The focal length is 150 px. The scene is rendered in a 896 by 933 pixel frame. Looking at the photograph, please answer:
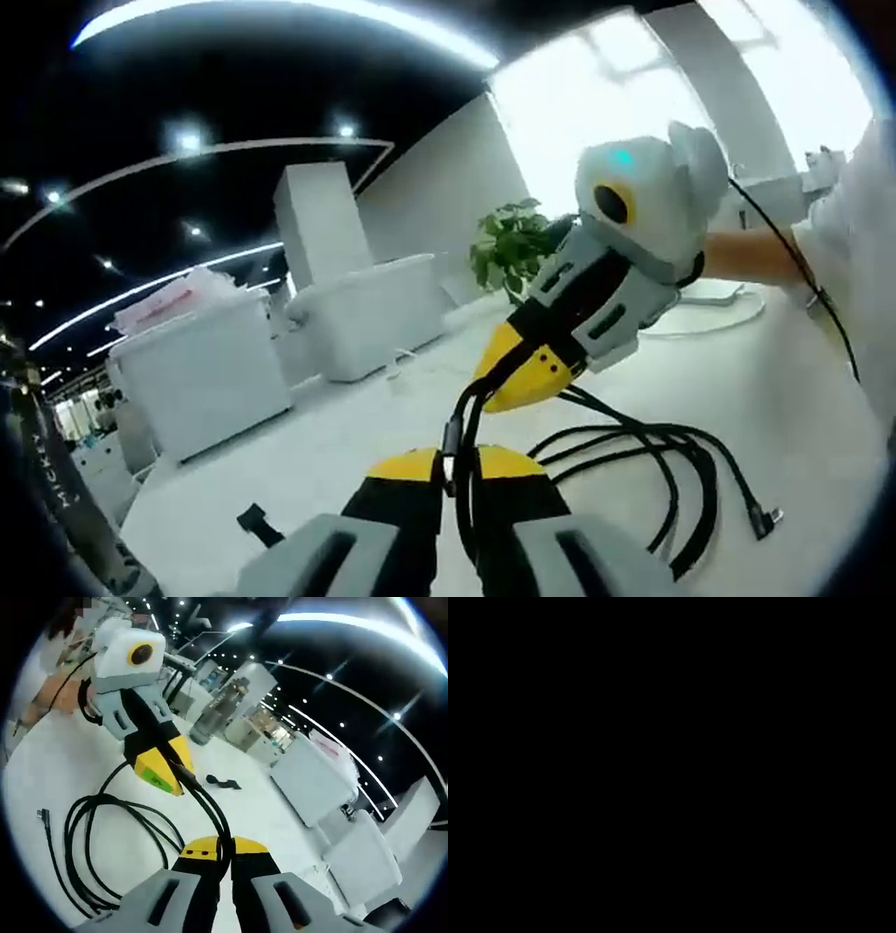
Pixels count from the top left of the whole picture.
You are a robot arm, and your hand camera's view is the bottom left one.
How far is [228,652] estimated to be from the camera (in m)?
4.191

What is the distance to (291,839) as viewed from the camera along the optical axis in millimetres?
382

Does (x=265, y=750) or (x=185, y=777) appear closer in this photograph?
(x=185, y=777)

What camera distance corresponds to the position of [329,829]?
707 mm

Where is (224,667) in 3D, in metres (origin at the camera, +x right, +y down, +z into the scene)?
(-0.223, -3.576, 4.523)

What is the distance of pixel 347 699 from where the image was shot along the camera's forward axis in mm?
2427

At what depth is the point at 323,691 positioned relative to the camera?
10.108 feet

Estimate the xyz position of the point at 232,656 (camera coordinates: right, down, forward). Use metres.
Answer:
(0.081, -3.929, 4.290)

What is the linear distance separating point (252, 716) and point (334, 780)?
154.76 inches

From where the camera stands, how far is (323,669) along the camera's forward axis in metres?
2.326

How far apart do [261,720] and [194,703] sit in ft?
8.536

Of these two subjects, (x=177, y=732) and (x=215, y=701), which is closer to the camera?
(x=177, y=732)

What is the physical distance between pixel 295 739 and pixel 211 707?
1.627 ft

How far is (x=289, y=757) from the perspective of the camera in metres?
0.701

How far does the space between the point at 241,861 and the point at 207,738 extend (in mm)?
411

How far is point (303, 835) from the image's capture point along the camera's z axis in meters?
0.467
